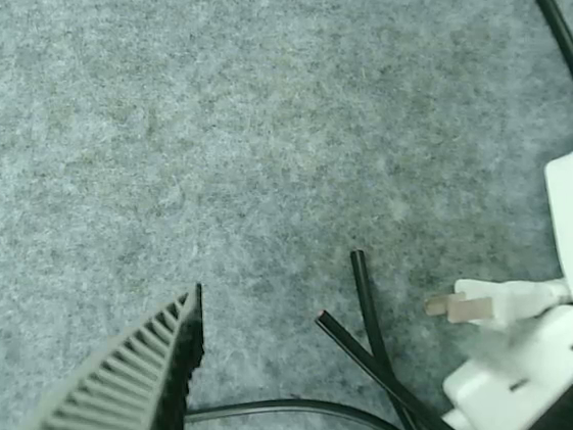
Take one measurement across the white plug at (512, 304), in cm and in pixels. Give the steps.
True size ≈ 4.0 cm
Opposite edges: (426, 305), (559, 304)
Size in pixels = √((559 - 426)² + (305 - 304)²) = 133 px
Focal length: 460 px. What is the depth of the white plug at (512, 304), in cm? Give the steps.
Distance = focal length × true size / size in pixels = 460 × 4.0 / 133 = 13.8 cm
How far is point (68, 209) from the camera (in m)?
0.170
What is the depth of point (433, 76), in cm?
16.9
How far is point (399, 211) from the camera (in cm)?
16.2
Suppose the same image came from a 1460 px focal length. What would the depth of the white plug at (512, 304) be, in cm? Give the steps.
Distance = focal length × true size / size in pixels = 1460 × 4.0 / 133 = 43.9 cm
